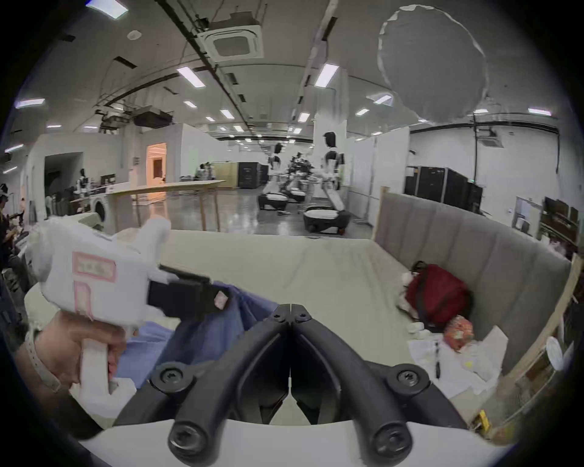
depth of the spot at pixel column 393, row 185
Approx. 2.377 metres.
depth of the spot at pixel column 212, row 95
Approx. 5.499 metres.
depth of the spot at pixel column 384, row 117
Approx. 6.730 metres.
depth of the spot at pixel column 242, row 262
Approx. 0.745 metres.
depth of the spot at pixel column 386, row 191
Approx. 1.009 metres.
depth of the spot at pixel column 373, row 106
Approx. 6.112 metres.
